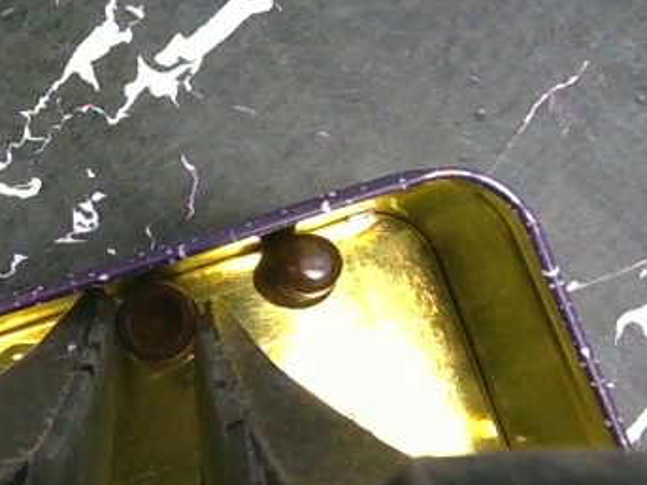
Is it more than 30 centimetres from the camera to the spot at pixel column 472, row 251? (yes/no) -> no
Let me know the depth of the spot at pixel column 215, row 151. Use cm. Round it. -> 17 centimetres
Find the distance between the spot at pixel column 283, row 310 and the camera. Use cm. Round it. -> 17 centimetres
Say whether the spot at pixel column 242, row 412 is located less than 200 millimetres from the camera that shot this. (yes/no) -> yes
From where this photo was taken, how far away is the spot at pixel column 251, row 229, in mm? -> 160 millimetres
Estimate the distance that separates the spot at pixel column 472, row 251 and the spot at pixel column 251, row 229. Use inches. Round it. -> 2 inches
